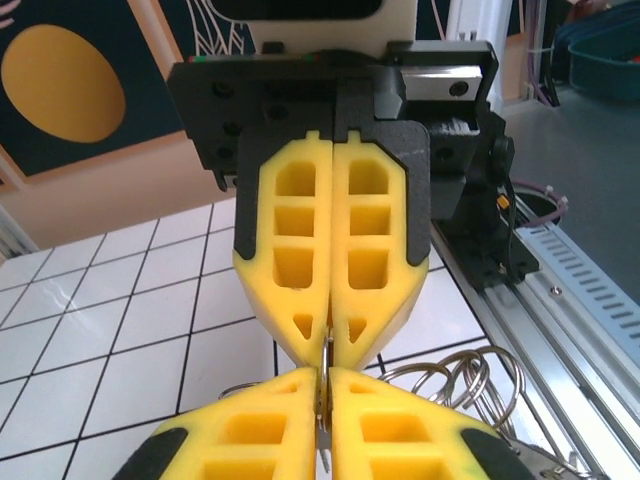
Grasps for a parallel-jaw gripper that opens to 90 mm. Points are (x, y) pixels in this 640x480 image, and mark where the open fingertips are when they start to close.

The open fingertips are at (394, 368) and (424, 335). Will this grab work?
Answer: No

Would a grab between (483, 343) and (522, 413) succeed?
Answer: No

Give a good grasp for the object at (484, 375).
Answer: [[444, 352], [463, 427]]

